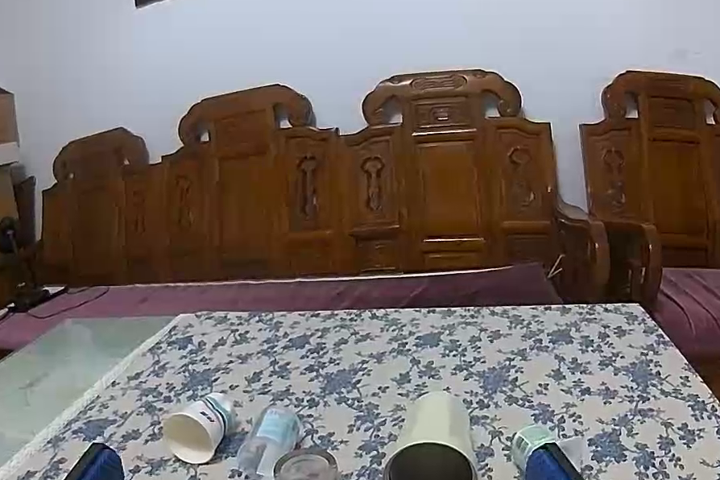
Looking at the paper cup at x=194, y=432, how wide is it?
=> 6.6 cm.
